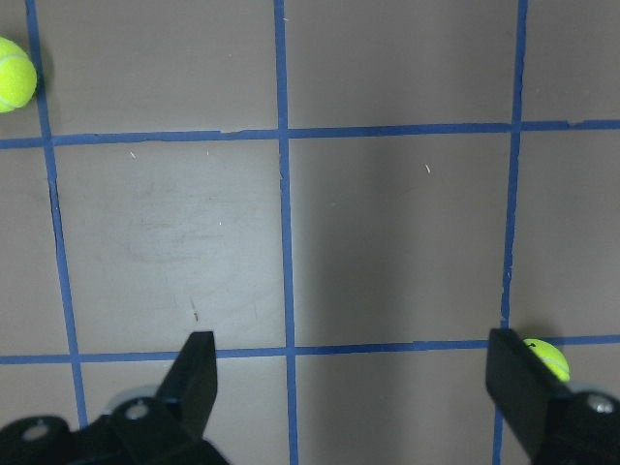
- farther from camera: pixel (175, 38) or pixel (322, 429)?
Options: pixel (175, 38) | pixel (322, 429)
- pixel (322, 429)
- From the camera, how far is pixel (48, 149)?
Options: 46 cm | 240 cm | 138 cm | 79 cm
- 46 cm
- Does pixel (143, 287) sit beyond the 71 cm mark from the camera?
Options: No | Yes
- No
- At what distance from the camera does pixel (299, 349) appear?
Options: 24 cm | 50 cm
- 50 cm
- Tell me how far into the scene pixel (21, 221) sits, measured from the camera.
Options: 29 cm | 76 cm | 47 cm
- 47 cm
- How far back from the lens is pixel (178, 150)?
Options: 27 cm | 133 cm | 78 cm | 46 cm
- 46 cm
